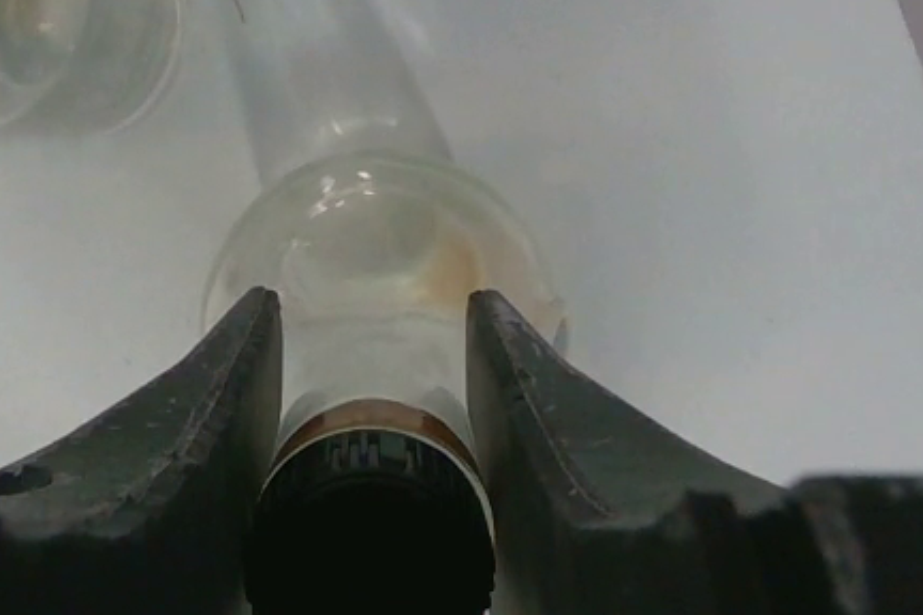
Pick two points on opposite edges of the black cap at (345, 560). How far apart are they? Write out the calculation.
Real span ~ 2.7 cm
Edges: (246, 560), (492, 560)
Apparent span = 492 - 246 = 246 px
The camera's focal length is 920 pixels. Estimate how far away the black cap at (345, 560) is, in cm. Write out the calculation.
Depth = focal length * real span / apparent span = 920 * 2.7 / 246 = 10.1 cm
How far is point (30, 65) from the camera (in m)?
0.243
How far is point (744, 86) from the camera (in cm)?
36.6
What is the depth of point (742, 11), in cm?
36.5
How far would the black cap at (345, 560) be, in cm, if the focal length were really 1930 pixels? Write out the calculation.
Depth = focal length * real span / apparent span = 1930 * 2.7 / 246 = 21.2 cm
